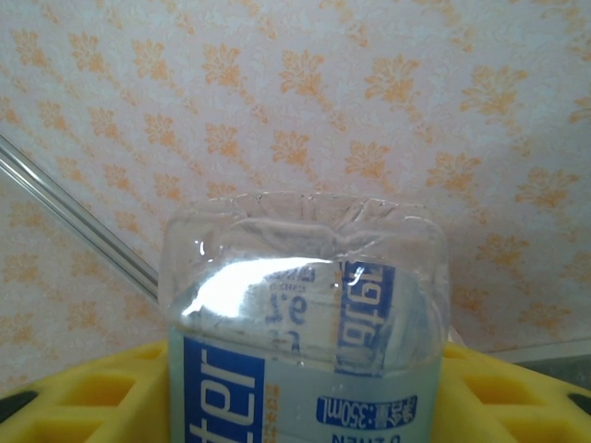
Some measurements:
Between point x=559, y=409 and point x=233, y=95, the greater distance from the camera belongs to point x=233, y=95.
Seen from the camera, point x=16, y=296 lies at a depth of 0.55 m.
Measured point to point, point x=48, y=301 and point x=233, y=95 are 0.46 m apart.
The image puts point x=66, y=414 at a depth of 0.06 m.
